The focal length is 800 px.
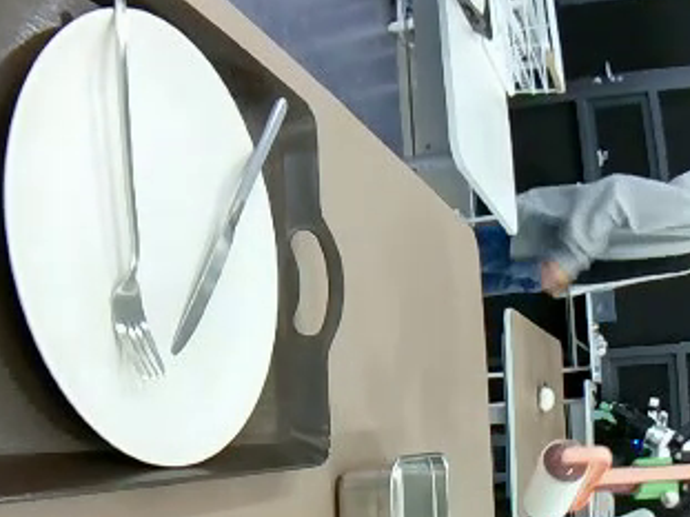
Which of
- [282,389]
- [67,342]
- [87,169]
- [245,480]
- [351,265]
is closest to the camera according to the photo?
[67,342]

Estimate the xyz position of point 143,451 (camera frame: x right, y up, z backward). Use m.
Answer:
(-0.103, -0.096, -0.393)

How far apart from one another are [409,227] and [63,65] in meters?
0.64

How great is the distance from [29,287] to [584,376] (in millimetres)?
4330

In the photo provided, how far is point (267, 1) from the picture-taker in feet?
9.01

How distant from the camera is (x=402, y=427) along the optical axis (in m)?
0.86

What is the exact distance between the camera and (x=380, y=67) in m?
3.84

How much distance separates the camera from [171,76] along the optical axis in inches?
18.76

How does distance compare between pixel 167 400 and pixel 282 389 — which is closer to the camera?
pixel 167 400

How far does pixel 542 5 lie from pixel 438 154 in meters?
0.97

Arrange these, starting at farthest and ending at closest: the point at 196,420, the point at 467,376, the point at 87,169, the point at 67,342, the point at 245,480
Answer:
the point at 467,376 > the point at 245,480 > the point at 196,420 > the point at 87,169 > the point at 67,342

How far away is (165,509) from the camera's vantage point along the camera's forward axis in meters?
0.44

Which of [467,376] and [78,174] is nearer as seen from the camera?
[78,174]

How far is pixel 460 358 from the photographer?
113.8cm

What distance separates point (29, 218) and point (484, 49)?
1497mm

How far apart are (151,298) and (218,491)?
142 millimetres

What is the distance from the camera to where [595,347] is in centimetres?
425.5

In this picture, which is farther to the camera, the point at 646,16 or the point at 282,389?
the point at 646,16

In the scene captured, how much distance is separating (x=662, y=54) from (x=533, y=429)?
9.456 ft

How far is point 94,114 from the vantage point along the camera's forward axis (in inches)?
16.03

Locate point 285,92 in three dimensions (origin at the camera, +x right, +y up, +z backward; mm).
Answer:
(-45, 126, -599)

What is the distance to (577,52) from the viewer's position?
4.50 meters

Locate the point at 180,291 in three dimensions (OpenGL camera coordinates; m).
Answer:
(-0.096, -0.018, -0.468)
